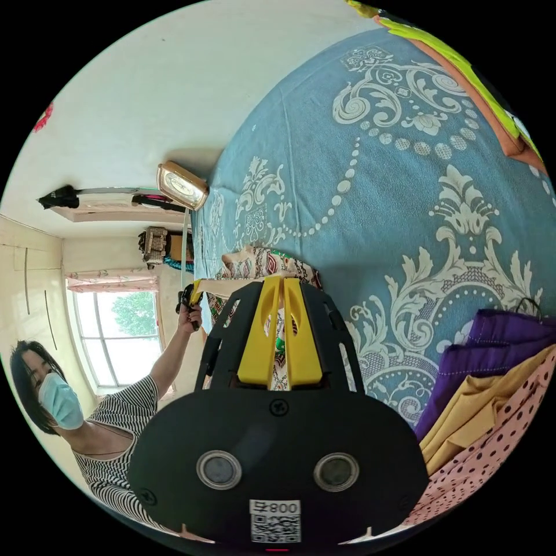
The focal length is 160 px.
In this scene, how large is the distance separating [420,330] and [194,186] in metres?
1.51

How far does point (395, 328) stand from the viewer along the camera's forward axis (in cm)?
19.5

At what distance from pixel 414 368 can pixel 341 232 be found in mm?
250

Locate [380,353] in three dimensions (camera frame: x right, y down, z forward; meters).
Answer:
(0.156, 0.110, 0.211)

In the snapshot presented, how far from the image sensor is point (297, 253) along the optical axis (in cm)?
36.7

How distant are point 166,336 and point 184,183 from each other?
4486 millimetres

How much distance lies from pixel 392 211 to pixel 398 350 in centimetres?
20.3

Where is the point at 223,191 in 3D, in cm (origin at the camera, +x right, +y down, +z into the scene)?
(-32.1, -51.7, 81.2)

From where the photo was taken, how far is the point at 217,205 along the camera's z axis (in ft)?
3.04

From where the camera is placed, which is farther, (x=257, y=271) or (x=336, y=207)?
(x=257, y=271)

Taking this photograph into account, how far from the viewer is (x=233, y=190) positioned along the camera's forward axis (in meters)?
0.70

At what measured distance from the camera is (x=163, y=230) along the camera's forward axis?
2.77 meters

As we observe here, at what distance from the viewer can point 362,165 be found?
0.22 meters

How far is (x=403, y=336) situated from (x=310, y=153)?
0.42 metres

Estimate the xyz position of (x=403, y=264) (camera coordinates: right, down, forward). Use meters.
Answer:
(0.169, -0.025, 0.184)

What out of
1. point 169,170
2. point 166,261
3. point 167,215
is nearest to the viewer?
point 169,170

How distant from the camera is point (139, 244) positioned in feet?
8.47

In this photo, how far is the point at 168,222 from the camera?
256.2 centimetres

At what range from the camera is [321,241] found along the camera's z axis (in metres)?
0.31

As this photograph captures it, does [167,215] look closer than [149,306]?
Yes

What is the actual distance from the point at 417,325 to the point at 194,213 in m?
1.96

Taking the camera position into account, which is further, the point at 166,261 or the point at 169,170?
the point at 166,261

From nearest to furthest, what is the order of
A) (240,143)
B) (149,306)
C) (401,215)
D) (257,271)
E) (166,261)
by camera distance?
(401,215) → (257,271) → (240,143) → (166,261) → (149,306)
